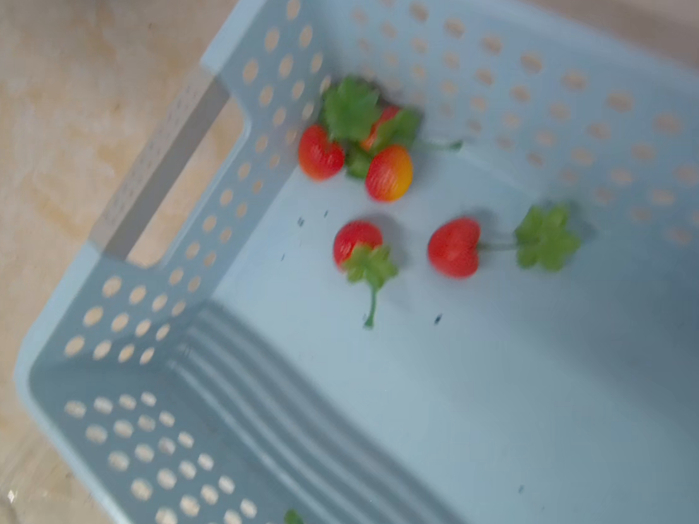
Give me the width of the green leaf near (352, 100), please.
A. 13 millimetres
B. 55 millimetres
C. 27 millimetres
Answer:
C.
